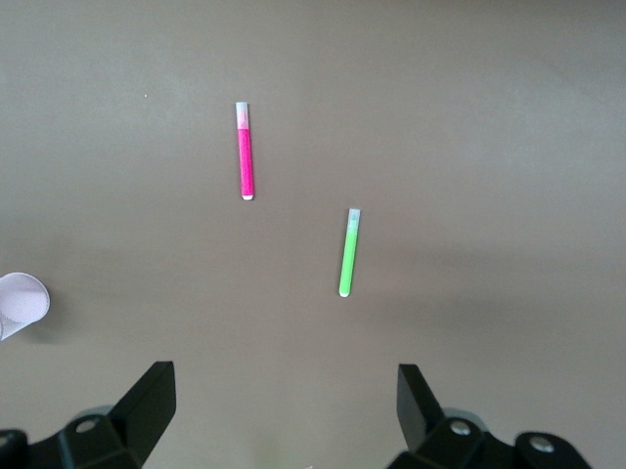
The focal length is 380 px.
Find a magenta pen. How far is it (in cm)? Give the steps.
Pixel: (242, 106)
Opposite edges: (242, 101), (248, 199)
Size in the image = √((248 - 242)² + (199 - 101)²) = 98 px
Physical size ≈ 13.3 cm
Distance from the camera = focal length × physical size / size in the image = 380 × 13.3 / 98 = 51.6 cm
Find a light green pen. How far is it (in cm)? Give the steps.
Pixel: (355, 212)
Opposite edges: (343, 296), (355, 208)
Size in the image = √((355 - 343)² + (296 - 208)²) = 89 px
Physical size ≈ 13.4 cm
Distance from the camera = focal length × physical size / size in the image = 380 × 13.4 / 89 = 57.2 cm
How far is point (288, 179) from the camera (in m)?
0.541
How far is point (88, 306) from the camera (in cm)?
58.1
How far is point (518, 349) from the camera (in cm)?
59.6
